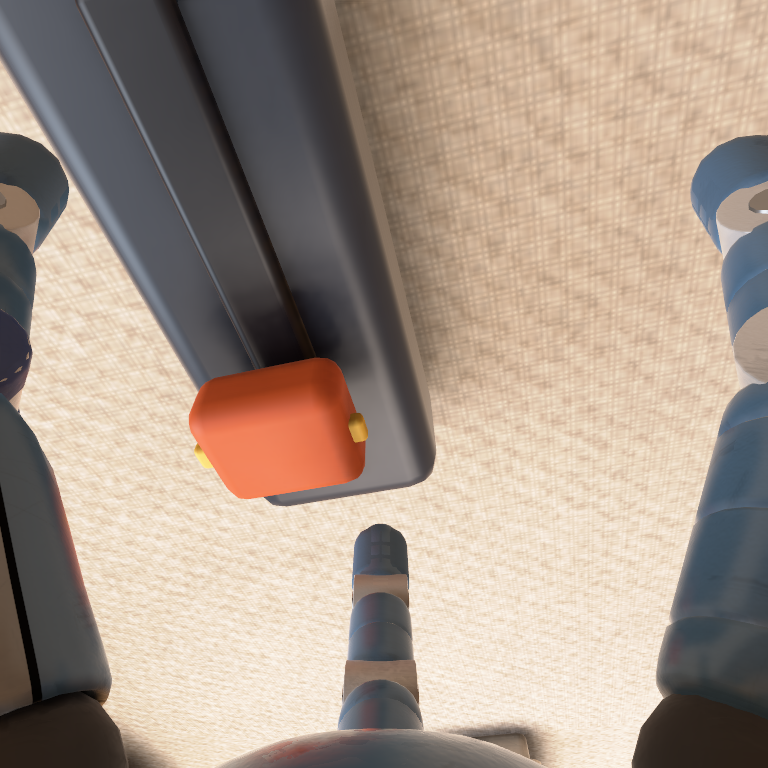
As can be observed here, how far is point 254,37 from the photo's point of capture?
0.461 feet

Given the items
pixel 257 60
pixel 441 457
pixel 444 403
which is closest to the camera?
pixel 257 60

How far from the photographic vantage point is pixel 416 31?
199 mm

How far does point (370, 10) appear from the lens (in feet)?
0.640

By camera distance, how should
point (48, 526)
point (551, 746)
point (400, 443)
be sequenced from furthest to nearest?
point (551, 746)
point (400, 443)
point (48, 526)

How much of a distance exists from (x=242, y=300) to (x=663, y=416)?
0.260m

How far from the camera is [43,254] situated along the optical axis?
0.254m

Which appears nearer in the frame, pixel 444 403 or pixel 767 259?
pixel 767 259

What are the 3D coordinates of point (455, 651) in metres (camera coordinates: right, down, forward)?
(0.068, 0.253, 0.513)

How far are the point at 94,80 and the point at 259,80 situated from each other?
0.045m

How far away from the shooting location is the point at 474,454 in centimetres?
34.2

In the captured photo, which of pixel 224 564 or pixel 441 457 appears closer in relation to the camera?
pixel 441 457

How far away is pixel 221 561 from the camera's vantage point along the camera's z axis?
41.5 centimetres

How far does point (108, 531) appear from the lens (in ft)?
1.277

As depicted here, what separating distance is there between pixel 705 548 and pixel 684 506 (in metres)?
0.371

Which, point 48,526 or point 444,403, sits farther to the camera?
point 444,403

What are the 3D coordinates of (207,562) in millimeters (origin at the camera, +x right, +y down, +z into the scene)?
(-135, 137, 415)

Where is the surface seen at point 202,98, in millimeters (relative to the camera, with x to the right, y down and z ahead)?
(-49, -77, 146)

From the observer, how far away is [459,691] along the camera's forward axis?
0.571 meters

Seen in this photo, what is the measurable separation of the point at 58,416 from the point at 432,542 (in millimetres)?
261

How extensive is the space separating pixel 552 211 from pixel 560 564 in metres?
0.288

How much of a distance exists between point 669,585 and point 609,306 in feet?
0.950

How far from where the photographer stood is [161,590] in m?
0.440
